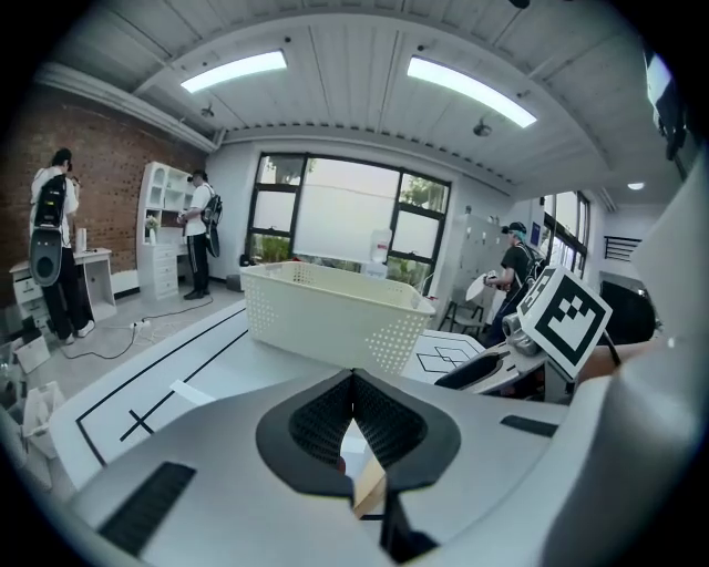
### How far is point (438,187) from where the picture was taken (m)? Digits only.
2.64

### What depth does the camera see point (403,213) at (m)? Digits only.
2.78

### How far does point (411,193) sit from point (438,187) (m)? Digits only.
0.54

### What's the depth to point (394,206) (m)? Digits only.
2.74

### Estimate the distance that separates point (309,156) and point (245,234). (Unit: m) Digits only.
1.88

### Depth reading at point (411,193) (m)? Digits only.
2.69

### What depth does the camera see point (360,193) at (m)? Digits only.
2.72

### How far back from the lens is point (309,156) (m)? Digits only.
2.55

